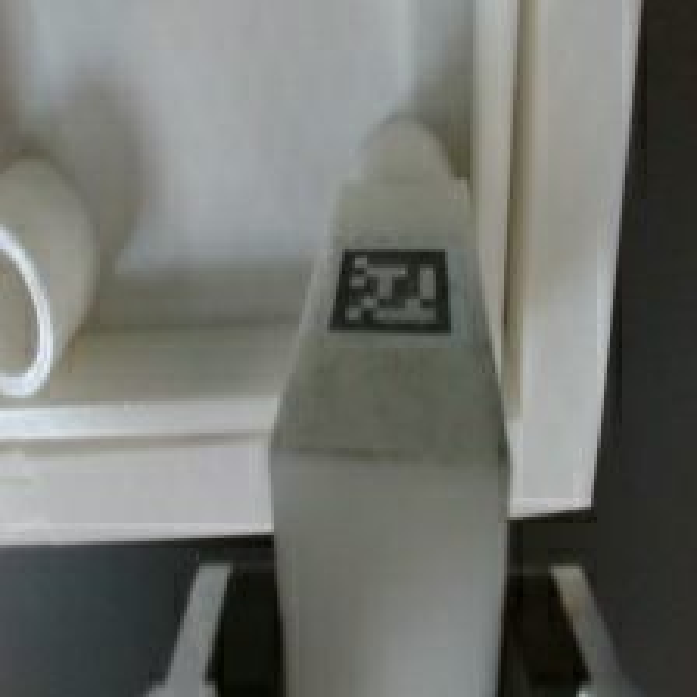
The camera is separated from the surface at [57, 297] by 0.14 m.
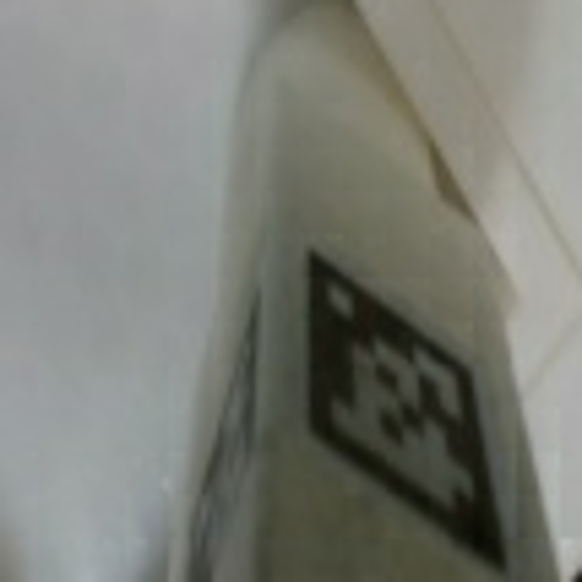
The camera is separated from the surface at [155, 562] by 0.16 m.
